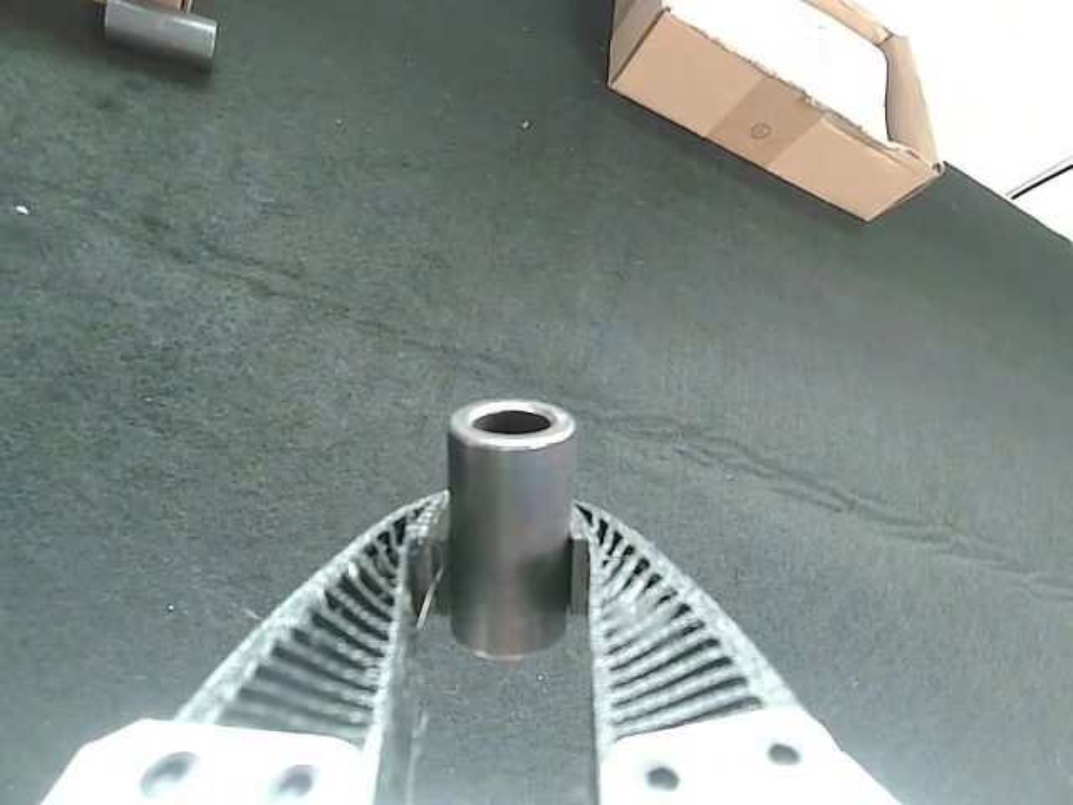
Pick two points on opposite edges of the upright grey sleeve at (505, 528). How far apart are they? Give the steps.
Actual span ~ 1.9 cm
Edges: (450, 528), (569, 529)
Span in pixels = sqrt((569 - 450)**2 + (529 - 528)**2) = 119 px
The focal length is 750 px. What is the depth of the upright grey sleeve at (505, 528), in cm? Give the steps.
Distance from the camera = focal length * actual span / span in pixels = 750 * 1.9 / 119 = 12.0 cm
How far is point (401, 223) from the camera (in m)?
0.294
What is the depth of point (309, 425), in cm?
24.4
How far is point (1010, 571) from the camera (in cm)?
38.9
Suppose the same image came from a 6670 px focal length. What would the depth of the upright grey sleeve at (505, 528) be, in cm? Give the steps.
Distance from the camera = focal length * actual span / span in pixels = 6670 * 1.9 / 119 = 106.5 cm
